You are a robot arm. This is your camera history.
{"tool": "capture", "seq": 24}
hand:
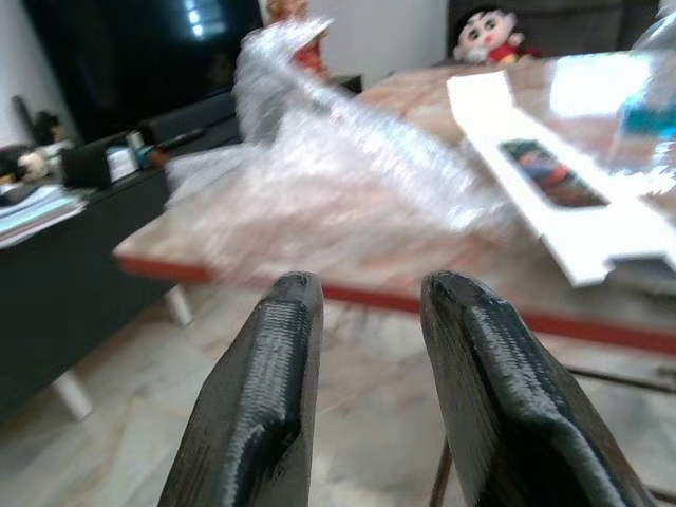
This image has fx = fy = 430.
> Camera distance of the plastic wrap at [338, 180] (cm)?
30.0 centimeters
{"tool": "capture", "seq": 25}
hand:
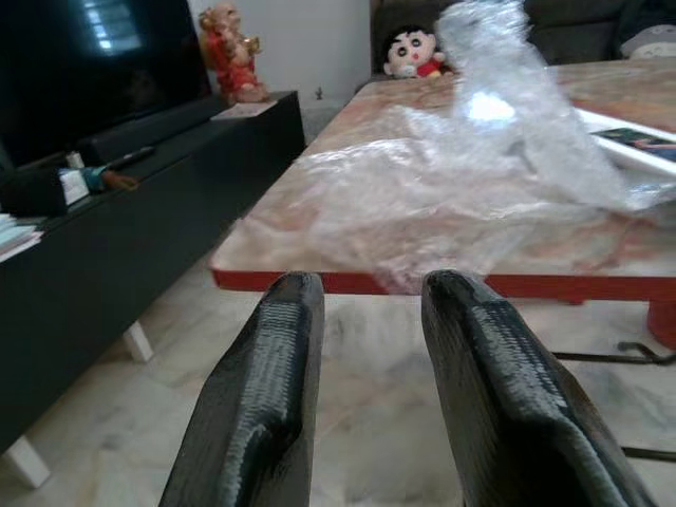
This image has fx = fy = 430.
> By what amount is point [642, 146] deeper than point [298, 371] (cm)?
27.0 centimeters
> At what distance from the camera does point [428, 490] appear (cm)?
87.9 centimeters
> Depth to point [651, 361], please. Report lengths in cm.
100.1 centimeters
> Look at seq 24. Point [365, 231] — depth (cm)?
30.7 centimeters
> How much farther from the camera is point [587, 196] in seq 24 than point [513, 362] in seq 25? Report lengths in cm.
18.8 centimeters
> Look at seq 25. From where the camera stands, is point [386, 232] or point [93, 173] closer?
point [386, 232]
